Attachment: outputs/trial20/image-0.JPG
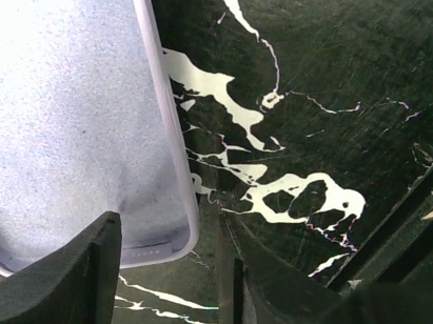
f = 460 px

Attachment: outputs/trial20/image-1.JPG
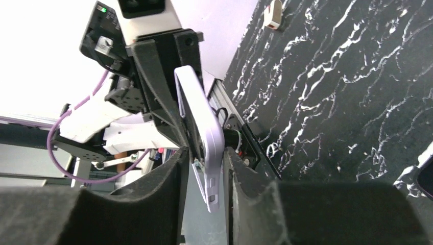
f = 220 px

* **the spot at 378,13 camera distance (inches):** 12.2
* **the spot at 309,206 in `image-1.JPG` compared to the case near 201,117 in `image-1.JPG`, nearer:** spot at 309,206 in `image-1.JPG`
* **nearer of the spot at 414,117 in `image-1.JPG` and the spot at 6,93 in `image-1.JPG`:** spot at 414,117 in `image-1.JPG`
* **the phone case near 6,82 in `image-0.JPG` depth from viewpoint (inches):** 5.0
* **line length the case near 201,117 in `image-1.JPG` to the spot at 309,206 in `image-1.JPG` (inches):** 3.9
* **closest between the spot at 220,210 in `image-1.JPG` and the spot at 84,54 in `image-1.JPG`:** spot at 84,54 in `image-1.JPG`
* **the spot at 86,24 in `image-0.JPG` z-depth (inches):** 4.8
